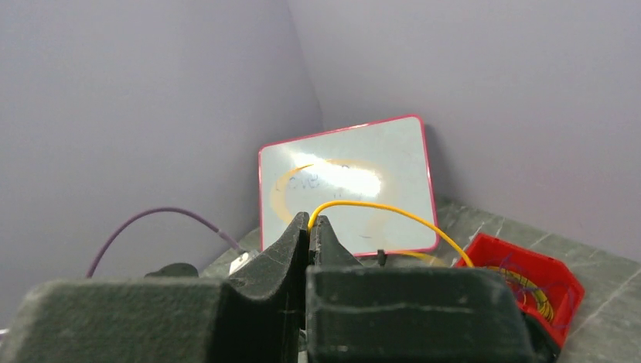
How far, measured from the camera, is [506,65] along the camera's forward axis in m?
0.57

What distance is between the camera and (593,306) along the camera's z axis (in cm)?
55.2

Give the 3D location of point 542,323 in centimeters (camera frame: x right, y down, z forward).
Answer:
(33.0, 21.1, 48.9)

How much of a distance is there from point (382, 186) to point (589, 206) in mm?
385

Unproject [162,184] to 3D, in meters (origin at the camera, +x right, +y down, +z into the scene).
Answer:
(-0.357, 0.007, 0.762)

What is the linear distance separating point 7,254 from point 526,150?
3.191 ft

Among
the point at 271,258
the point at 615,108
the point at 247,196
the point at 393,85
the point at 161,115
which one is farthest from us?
the point at 247,196

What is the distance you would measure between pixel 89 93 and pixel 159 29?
0.611 ft

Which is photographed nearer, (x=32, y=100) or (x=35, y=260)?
(x=32, y=100)

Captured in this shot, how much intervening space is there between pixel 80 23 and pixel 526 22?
754 mm

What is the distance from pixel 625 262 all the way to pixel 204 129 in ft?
2.94

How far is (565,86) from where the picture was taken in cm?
52.5

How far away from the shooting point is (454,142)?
0.74 metres

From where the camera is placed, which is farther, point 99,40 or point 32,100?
point 99,40

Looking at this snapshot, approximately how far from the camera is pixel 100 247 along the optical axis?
705 millimetres

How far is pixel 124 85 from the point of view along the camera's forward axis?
663 millimetres

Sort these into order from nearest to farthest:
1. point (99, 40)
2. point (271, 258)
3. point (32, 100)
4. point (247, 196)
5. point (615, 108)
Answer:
point (271, 258) → point (615, 108) → point (32, 100) → point (99, 40) → point (247, 196)

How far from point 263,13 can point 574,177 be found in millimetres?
762

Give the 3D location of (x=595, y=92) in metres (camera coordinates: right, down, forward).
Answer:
(0.422, -0.136, 0.501)

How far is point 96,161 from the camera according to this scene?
0.66m

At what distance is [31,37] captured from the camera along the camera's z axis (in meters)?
0.56

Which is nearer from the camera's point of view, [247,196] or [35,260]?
[35,260]

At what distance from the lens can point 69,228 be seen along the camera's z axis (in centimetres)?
65.8
